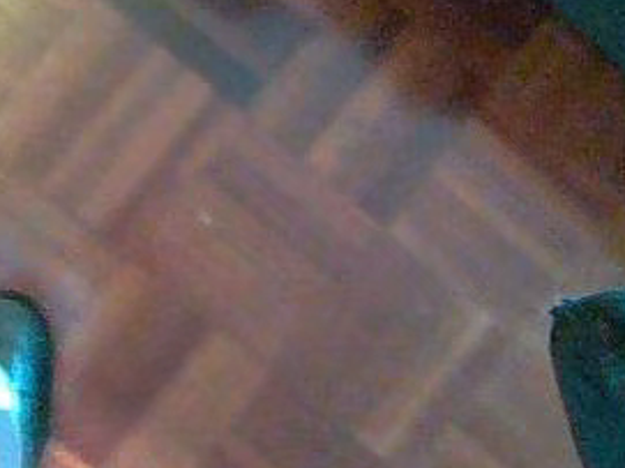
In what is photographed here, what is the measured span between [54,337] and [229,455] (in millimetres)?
151

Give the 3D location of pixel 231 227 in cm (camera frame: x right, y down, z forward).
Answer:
(-5.8, -0.4, 65.3)

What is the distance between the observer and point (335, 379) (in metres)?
0.670

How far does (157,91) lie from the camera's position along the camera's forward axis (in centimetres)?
63.6

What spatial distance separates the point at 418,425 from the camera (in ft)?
2.236

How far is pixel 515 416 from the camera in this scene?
69.4 cm

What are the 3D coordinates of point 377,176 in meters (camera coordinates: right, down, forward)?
(0.044, -0.041, 0.670)

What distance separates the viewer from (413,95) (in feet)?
2.200

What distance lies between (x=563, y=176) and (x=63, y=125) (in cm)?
36.0

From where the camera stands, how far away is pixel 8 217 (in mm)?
620

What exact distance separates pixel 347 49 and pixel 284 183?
0.103 meters

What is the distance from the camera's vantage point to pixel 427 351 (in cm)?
68.2

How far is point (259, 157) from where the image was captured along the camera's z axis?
653 mm

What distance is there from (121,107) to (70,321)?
0.153 m

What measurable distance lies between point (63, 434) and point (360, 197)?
0.270 metres

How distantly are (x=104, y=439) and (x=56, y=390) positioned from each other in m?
0.049

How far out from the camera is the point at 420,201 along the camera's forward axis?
26.64 inches

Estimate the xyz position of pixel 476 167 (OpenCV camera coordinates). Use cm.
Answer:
(11.6, -4.8, 68.2)
